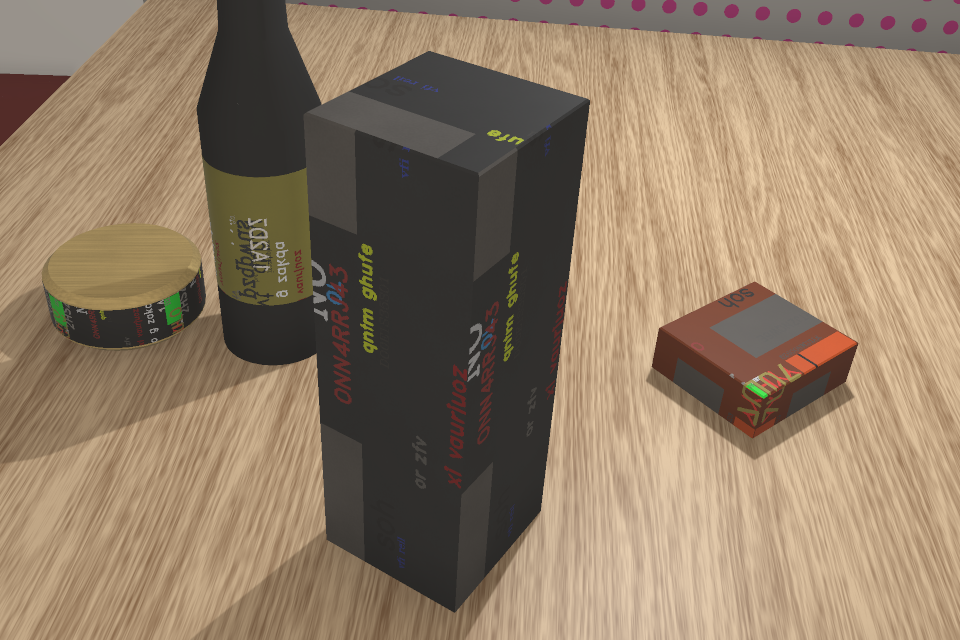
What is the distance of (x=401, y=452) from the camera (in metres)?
0.402

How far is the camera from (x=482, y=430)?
389 mm

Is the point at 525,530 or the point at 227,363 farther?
the point at 227,363

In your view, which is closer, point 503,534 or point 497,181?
point 497,181

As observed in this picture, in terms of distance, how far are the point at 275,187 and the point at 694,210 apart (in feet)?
1.099

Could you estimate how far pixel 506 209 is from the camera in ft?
1.110

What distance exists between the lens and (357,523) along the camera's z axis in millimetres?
444

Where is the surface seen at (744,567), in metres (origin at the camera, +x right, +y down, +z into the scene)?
(0.118, 0.111, 0.464)

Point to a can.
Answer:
(124, 286)

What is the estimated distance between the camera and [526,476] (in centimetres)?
45.0

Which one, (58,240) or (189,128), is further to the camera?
(189,128)

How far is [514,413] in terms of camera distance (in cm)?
41.0

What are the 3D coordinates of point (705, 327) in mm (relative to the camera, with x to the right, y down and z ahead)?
(122, 4, 563)

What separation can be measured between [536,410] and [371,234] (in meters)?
0.119

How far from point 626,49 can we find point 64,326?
1.963ft

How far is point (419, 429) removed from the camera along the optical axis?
389 mm

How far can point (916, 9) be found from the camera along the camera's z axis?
0.975 metres

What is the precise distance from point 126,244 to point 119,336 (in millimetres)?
62
